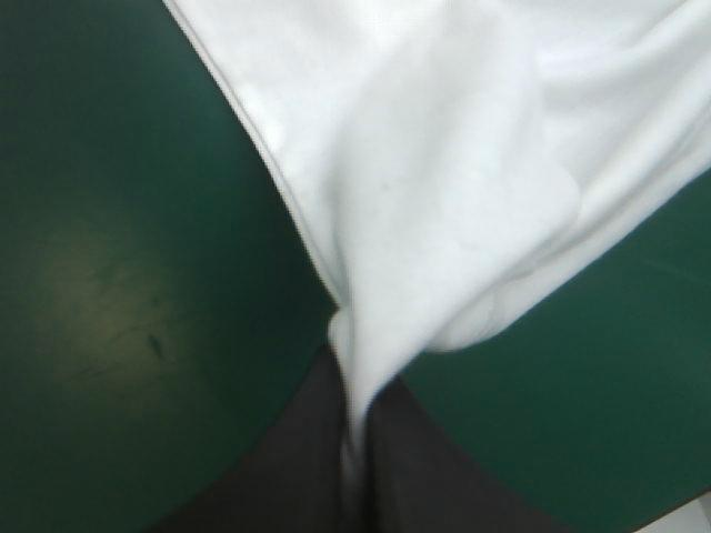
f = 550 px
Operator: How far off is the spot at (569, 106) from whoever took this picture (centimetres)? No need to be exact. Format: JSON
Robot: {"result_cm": 18}
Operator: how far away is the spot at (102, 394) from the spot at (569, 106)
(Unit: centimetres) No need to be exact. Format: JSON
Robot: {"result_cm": 18}
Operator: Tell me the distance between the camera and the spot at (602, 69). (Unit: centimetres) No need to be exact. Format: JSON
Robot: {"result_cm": 18}
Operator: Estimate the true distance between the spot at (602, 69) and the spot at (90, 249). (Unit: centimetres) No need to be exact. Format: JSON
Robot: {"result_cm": 17}
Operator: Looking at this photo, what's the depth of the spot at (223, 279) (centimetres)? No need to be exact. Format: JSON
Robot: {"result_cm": 18}
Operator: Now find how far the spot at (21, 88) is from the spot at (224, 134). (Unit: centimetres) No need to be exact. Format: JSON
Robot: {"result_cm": 6}
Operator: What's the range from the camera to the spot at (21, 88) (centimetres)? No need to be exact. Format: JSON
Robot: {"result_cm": 17}
